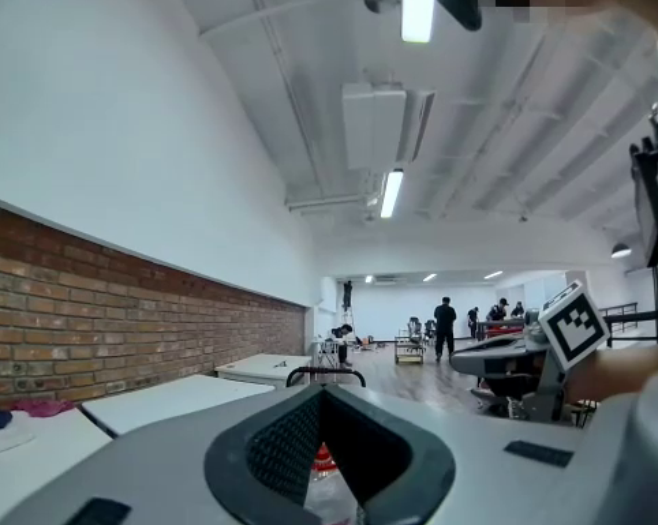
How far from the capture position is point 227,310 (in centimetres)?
157.3

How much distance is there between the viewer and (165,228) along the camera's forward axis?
89.4 centimetres

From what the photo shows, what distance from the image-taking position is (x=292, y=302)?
287.5 cm

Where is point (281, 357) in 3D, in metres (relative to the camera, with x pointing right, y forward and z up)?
(-0.455, 1.832, -0.928)

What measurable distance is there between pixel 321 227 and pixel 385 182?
7.035ft

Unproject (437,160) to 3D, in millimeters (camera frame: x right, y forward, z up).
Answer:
(1529, 2649, 1469)

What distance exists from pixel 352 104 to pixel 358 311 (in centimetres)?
500.8

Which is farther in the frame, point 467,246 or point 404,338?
point 404,338

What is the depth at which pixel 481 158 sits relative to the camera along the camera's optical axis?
8.117 feet

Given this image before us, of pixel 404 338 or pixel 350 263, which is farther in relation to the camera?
pixel 404 338

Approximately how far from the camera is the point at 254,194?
1912mm

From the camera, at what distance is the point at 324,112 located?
198.4 cm

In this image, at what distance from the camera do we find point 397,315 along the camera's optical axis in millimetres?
5434

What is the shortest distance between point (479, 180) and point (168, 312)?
4261 millimetres

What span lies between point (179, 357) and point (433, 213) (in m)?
4.548

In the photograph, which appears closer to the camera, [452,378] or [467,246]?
[452,378]

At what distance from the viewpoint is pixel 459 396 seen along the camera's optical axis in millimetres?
2260

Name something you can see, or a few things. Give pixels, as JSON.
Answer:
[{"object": "jug", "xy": [332, 514]}]
